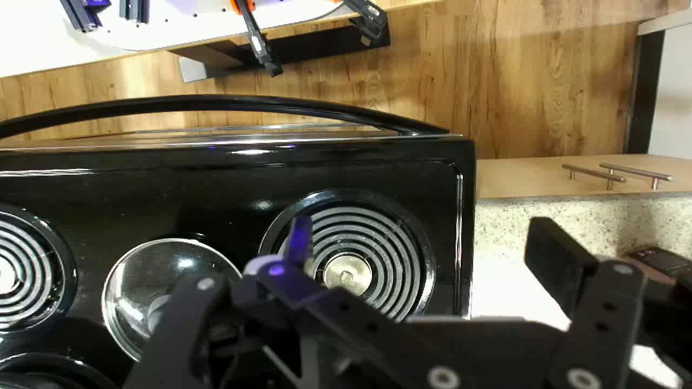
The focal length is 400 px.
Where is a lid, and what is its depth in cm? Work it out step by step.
Location: (169, 260)
Edges: (107, 327), (208, 245)
Span in pixels = √((208 − 107)² + (327 − 245)²) = 130 px
Real span ≈ 17.8 cm
Distance = focal length × real span ÷ span in pixels = 400 × 17.8 ÷ 130 = 54.8 cm
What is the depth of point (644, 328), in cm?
11.6
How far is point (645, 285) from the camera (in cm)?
11.1
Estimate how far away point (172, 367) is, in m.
0.079
